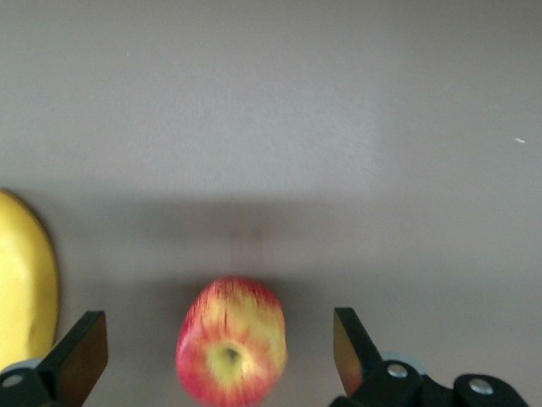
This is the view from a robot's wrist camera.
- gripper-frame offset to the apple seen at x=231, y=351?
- It's 0.1 centimetres to the right, 5.3 centimetres down and 6.5 centimetres forward.
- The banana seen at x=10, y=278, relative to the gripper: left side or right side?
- Left, as far as I can tell.
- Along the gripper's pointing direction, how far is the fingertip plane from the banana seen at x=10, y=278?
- Estimated 8.0 centimetres.
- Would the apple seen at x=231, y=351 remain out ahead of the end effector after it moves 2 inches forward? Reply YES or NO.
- YES
